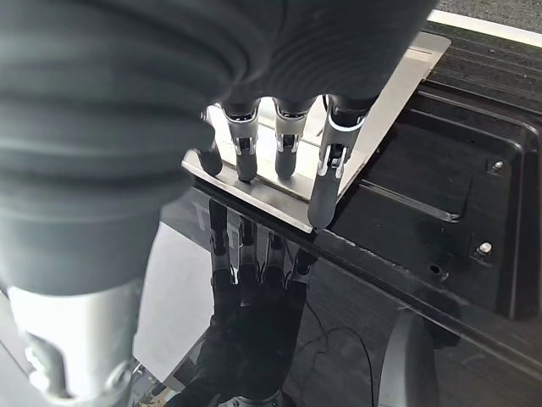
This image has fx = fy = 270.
Input: Please tell me whether point [362, 43] or point [307, 231] is farther from the camera.
Output: Point [307, 231].
Input: Does point [211, 120] appear closer to the camera than point [166, 91] in this picture? Write 1 for yes and 0 for no.
Output: 0
Input: What distance separates point [127, 315] from the camera?
Output: Around 66 mm.
Input: Give me the depth of point [379, 27].
Output: Around 61 mm.
Input: What's the camera's distance to point [238, 67]?
Output: Around 57 mm.
Input: Quick check: how far is point [238, 67] from point [166, 91]?
Output: Around 19 mm.
